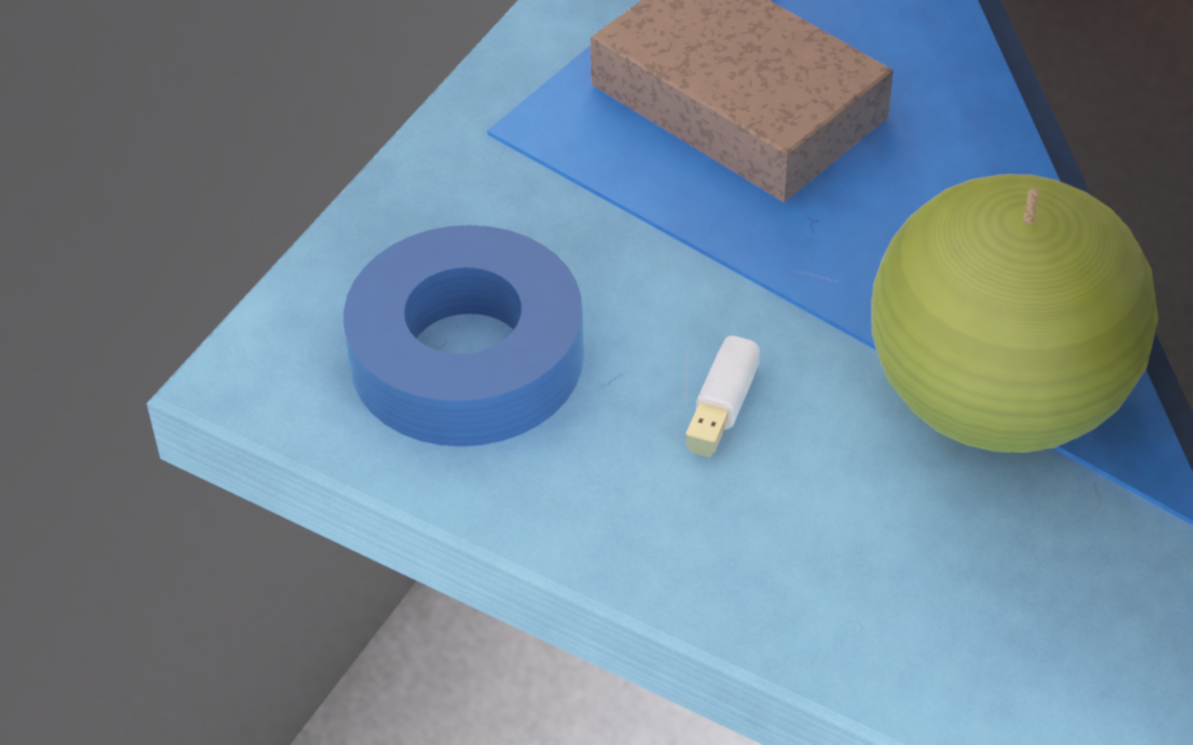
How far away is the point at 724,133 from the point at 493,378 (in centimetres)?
11.7

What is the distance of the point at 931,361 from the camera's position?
581 mm

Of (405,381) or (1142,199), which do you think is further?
(1142,199)

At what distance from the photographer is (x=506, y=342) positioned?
623mm

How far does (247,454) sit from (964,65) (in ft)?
0.839

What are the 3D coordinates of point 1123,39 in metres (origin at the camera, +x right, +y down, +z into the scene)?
(0.159, -0.101, 0.702)

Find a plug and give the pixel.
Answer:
(722,394)

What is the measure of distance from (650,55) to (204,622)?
0.849 meters

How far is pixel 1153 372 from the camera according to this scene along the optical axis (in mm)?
630

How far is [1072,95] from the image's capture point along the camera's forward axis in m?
0.686

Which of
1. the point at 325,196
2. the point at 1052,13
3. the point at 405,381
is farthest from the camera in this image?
the point at 325,196

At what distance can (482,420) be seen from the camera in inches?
24.27

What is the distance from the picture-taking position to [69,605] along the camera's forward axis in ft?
4.283

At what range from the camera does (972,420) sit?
0.585 m

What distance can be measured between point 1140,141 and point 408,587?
1.124m

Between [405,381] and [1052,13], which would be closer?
[405,381]

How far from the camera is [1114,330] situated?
0.574m

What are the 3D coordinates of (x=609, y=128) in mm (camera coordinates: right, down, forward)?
(4, -74, 703)
